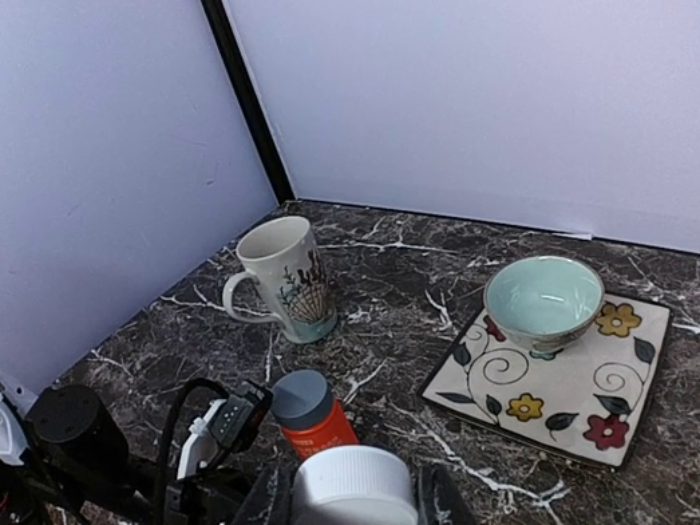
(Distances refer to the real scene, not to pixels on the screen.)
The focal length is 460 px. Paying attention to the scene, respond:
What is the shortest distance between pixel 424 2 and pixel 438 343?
452 mm

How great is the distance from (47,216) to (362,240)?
54.1 cm

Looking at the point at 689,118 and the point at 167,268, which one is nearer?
the point at 689,118

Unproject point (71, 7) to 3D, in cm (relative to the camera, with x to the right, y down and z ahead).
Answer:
(-48.5, -43.9, 60.8)

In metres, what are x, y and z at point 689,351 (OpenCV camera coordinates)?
(0.343, 0.092, 0.370)

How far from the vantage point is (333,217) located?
0.842 m

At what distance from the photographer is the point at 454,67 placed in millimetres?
593

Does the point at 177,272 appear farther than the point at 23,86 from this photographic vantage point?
Yes

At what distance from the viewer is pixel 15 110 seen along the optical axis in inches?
22.90

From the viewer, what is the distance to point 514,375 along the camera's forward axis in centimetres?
42.1

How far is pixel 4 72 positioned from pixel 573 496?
92.3 cm

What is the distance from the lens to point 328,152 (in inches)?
34.01

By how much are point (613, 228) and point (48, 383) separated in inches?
37.89

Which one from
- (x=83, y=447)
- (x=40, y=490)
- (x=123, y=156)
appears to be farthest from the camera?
(x=123, y=156)

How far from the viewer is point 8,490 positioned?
1.439 ft

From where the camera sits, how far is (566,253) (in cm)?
56.1

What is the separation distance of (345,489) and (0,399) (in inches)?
13.94

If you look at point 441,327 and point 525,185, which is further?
point 525,185

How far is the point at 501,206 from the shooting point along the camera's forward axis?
0.681 meters

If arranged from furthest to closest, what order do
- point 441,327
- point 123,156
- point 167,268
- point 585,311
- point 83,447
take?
point 167,268 → point 123,156 → point 441,327 → point 585,311 → point 83,447

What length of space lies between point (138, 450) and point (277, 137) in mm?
681

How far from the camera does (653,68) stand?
0.415 metres

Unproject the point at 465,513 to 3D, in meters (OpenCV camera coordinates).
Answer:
(0.020, 0.044, 0.071)
